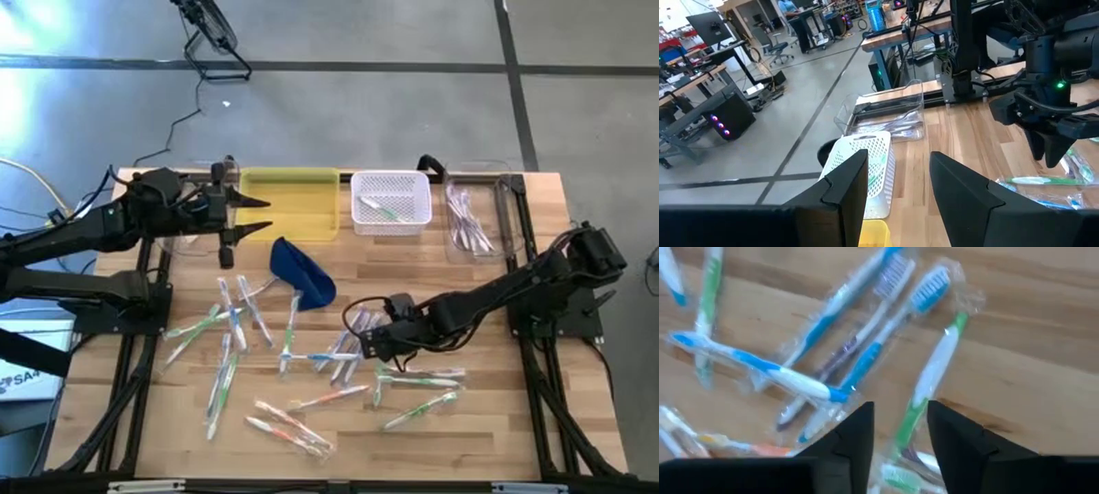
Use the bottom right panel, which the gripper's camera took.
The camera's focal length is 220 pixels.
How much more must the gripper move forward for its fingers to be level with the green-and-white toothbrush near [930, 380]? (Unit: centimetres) 4.8 cm.
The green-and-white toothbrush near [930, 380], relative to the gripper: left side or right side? Right.
